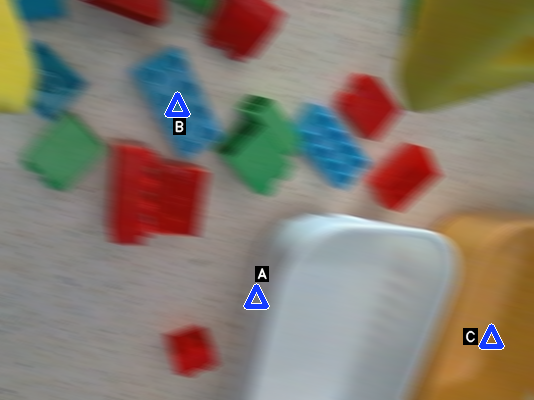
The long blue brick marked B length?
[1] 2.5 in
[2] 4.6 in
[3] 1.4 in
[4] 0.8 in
1
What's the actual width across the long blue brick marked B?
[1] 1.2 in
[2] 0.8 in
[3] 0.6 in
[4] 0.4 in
1
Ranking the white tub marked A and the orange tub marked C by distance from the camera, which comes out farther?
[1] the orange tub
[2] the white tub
1
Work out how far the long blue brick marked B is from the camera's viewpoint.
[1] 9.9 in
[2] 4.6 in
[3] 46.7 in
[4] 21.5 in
1
